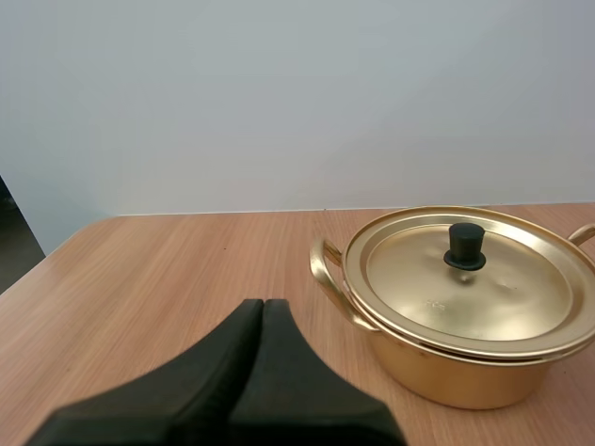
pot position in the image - (450,359)
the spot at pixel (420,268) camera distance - 25.3 centimetres
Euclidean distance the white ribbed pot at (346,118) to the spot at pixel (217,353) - Not found
